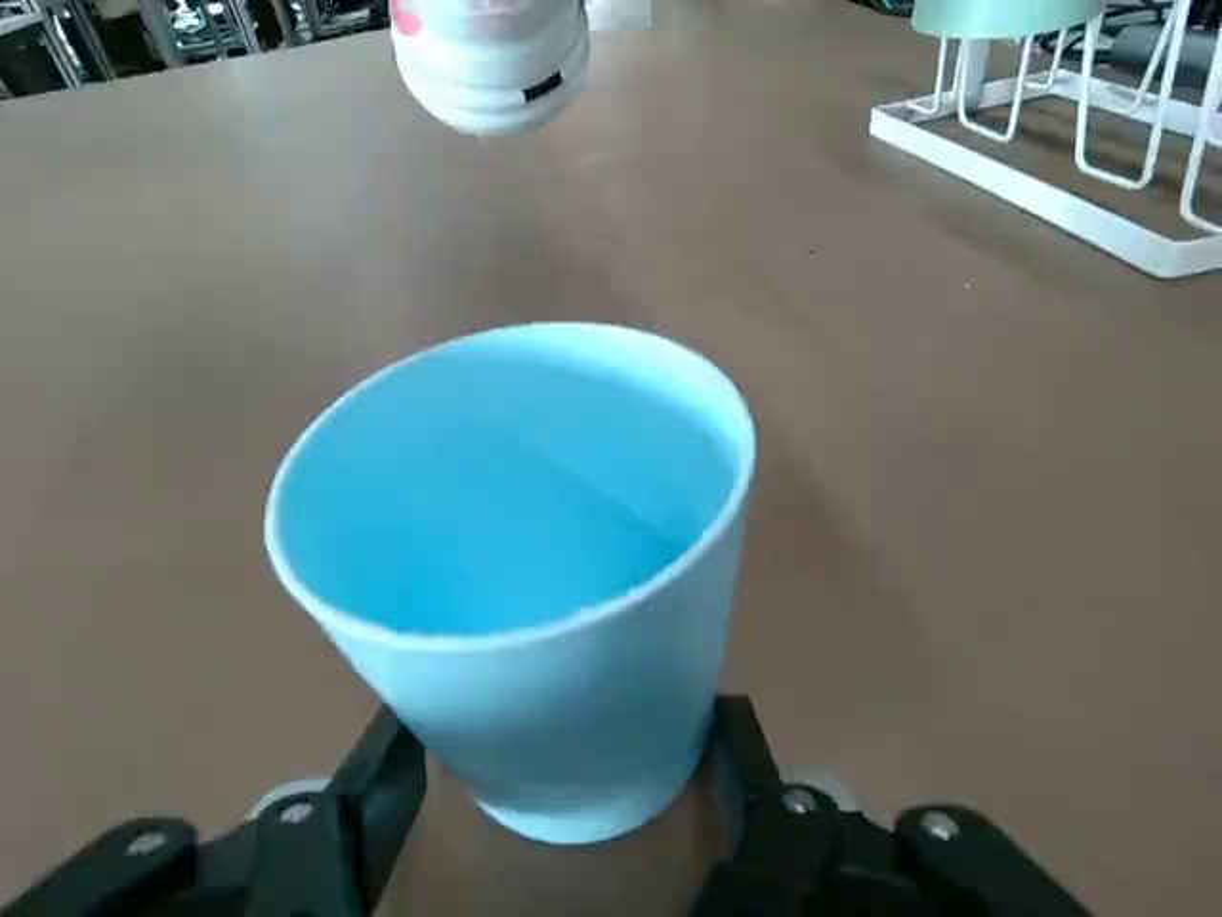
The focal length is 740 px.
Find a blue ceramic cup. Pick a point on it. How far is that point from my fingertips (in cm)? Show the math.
Where the fingertips would meet: at (572, 721), depth ≈ 15.6 cm
Blue ceramic cup: at (506, 524), depth ≈ 16.3 cm
Forward = object depth − fingertip depth = 16.3 − 15.6 = 0.7 cm
Right of the fingertips ≈ -1.5 cm
Down from the fingertips ≈ -4.1 cm
Straight-line distance = √(forward² + right² + down²) = √(0.7² + (-1.5)² + (-4.1)²) = 4.4 cm
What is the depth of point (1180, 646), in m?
0.168
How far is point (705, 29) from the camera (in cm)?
76.3
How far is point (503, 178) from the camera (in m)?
0.476
